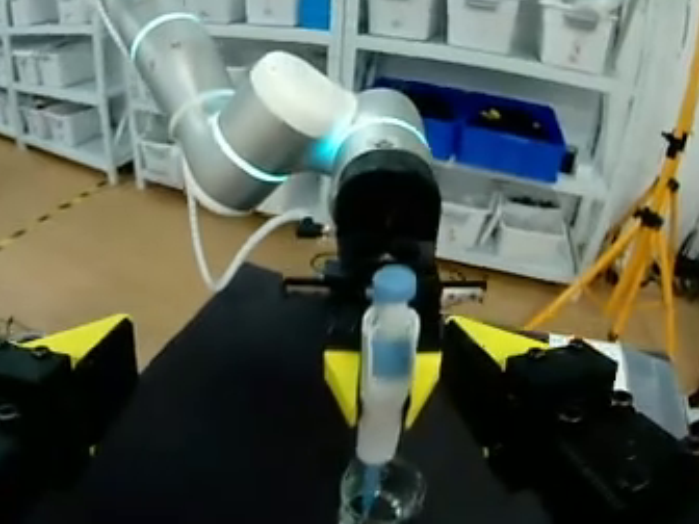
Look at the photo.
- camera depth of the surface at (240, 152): 0.39 m
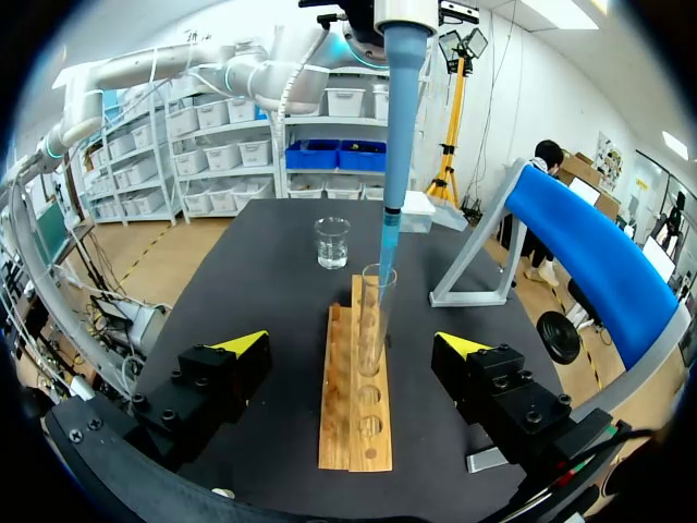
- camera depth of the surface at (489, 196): 2.37 m
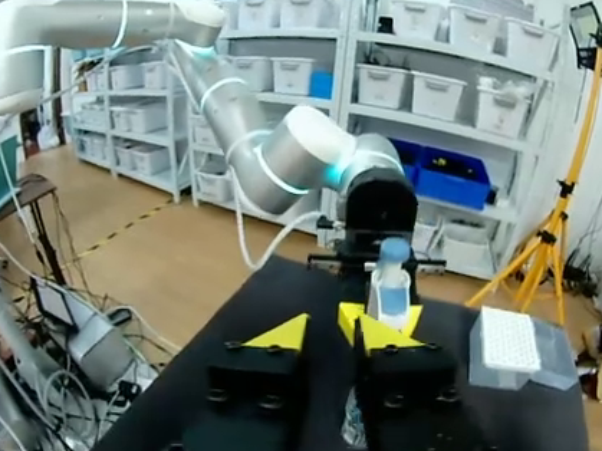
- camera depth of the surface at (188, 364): 0.41 m
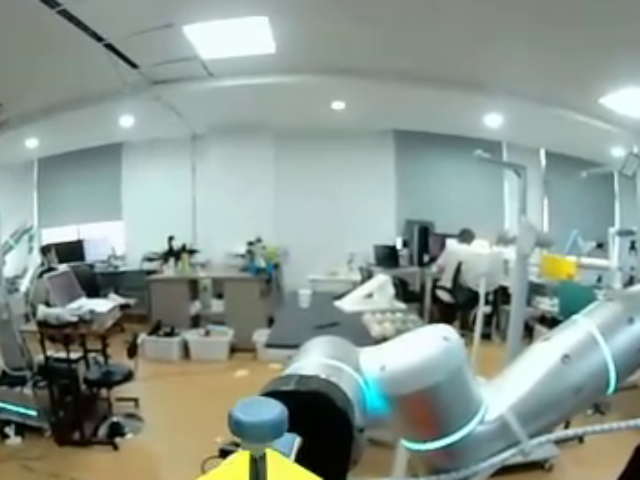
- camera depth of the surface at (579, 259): 4.65 m
